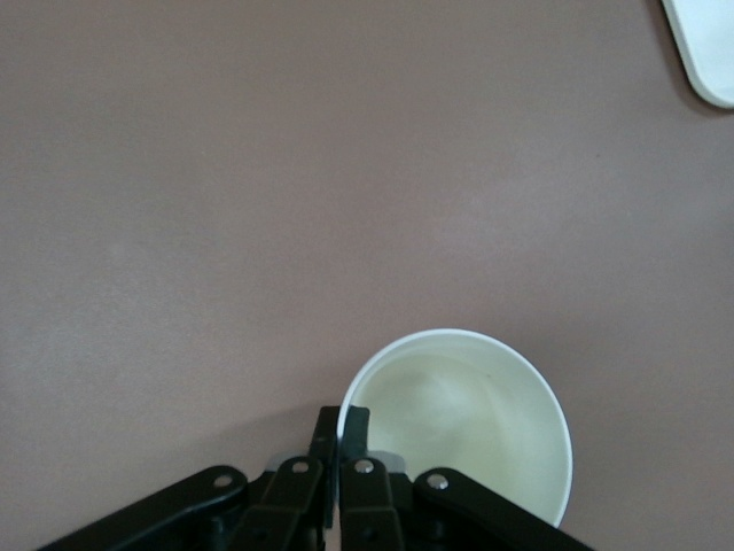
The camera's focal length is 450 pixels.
Say which is nearer to the lens: the surface at (670, 321) or the cup at (470, 425). Tell me briefly.
The cup at (470, 425) is in front.
How far is the surface at (267, 408) from where the picture was taken (cm)? Tell me briefly.
Depth: 27.0cm.
Let me check the distance from the cup at (470, 425) to the surface at (210, 522). (in cm) Tell me briefly.
I'd say 12.7cm.
Estimate depth: the surface at (210, 522). (in cm) Tell me briefly.
10.5cm.
Could you estimate how far the surface at (57, 54) is from the camera (cm)? Tell me briefly.
Approximately 28.3cm.
Work out how far the surface at (318, 176) is from the camera's viewpoint. (in cm) Tell me briefly.
Depth: 29.8cm.
camera to the surface at (171, 315) distance pls
(in cm) Tell me briefly.
The surface at (171, 315) sits about 27.0cm away.
How far away does the surface at (207, 362) sit from the point where this was shot (cm)? Tell me briefly.
Depth: 26.9cm.
